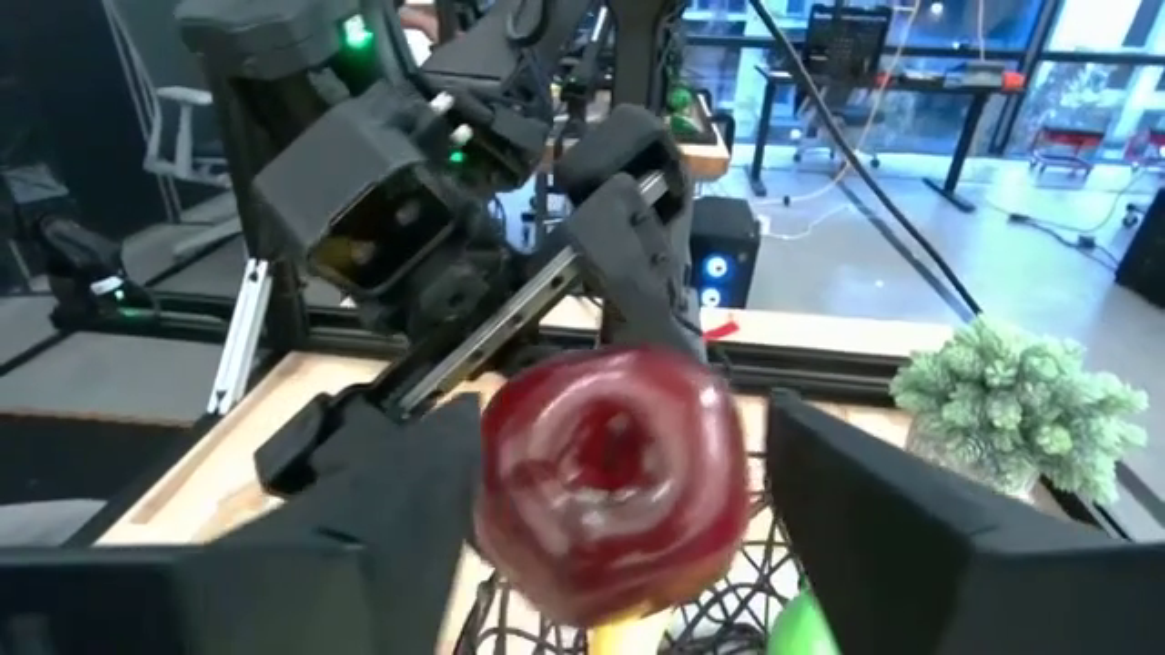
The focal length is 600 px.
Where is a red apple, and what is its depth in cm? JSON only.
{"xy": [612, 501], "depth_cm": 13.3}
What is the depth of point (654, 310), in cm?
18.5
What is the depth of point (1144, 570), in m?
0.041
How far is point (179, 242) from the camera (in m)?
2.614
